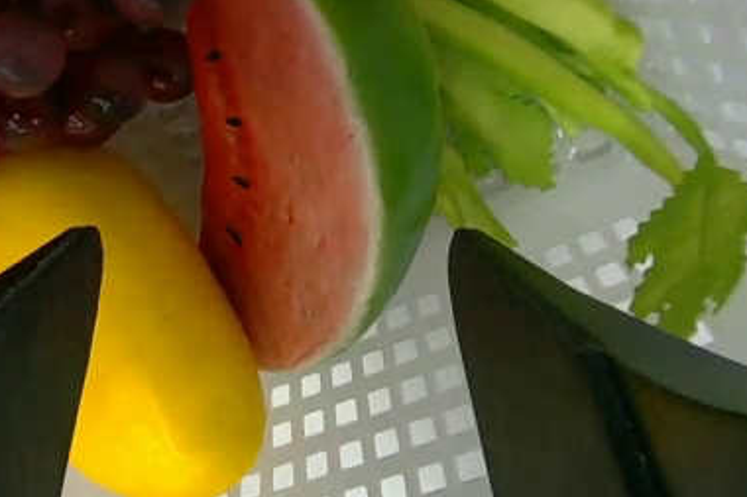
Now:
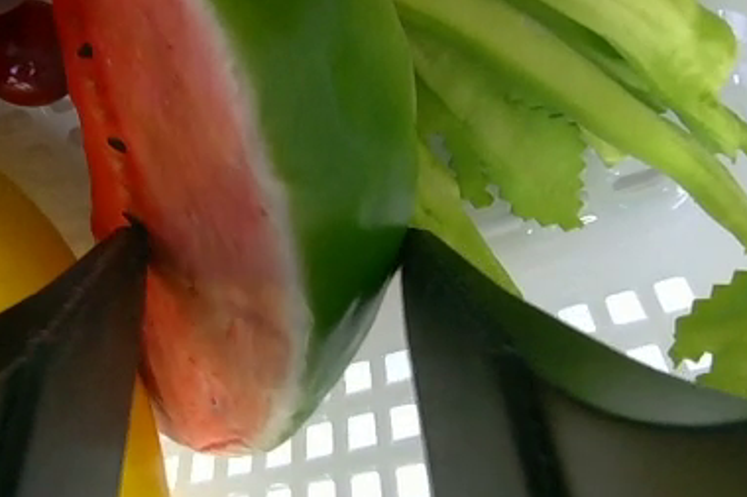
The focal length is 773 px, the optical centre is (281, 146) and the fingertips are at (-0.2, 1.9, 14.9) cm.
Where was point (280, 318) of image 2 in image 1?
[361, 218]
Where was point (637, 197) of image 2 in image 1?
[594, 165]
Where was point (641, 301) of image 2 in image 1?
[603, 236]
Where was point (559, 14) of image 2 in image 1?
[526, 23]
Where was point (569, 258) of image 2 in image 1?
[548, 211]
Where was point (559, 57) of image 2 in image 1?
[529, 55]
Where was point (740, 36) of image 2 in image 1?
[646, 33]
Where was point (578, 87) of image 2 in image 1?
[545, 76]
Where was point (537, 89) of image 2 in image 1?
[516, 79]
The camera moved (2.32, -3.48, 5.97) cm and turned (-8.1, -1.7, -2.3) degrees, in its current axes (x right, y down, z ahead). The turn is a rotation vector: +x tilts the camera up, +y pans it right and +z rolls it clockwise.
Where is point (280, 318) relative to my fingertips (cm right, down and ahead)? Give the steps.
Same point in image 1: (361, 218)
Lens distortion: small
Corrected for the turn = (361, 218) rotated by (8.1, 1.7, 2.3) degrees = (383, 112)
Parallax in y = 112 - 318 = -206 px
Pixels from centre = 112 - 146 = -34 px
Depth = (focal length * move down - pixels from centre * move ahead) / parallax = (773 * (-3.48) - (-34) * 5.97) / (-206) = (-2690.04 - (-202.98)) / (-206) = -2487.06 / (-206) = 12.1 cm
Right of the camera = (x - centre x) * depth / focal length = (280 - 281) * 12.1 / 773 = 0.0 cm
Down from the camera = (y - centre y) * depth / focal length = (318 - 146) * 12.1 / 773 = 2.7 cm
From the fingertips = (right, down, depth) - fingertips = (0.0, 2.7, 12.1) - (-0.2, 1.9, 14.9) = (0.2, 0.8, -2.8) cm
Between the fingers? maybe
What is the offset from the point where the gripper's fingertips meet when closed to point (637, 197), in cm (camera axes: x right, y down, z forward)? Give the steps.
Same point in image 1: (594, 165)
Lens distortion: small
Corrected for the turn = (594, 165) rotated by (8.1, 1.7, 2.3) degrees = (624, 68)
Parallax in y = 68 - 197 = -129 px
Pixels from centre = 68 - 146 = -78 px
Depth = (focal length * move down - pixels from centre * move ahead) / parallax = (773 * (-3.48) - (-78) * 5.97) / (-129) = (-2690.04 - (-465.66)) / (-129) = -2224.38 / (-129) = 17.2 cm
Right of the camera = (x - centre x) * depth / focal length = (637 - 281) * 17.2 / 773 = 7.9 cm
Down from the camera = (y - centre y) * depth / focal length = (197 - 146) * 17.2 / 773 = 1.1 cm
From the fingertips = (right, down, depth) - fingertips = (7.9, 1.1, 17.2) - (-0.2, 1.9, 14.9) = (8.1, -0.8, 2.3) cm
Between the fingers? no
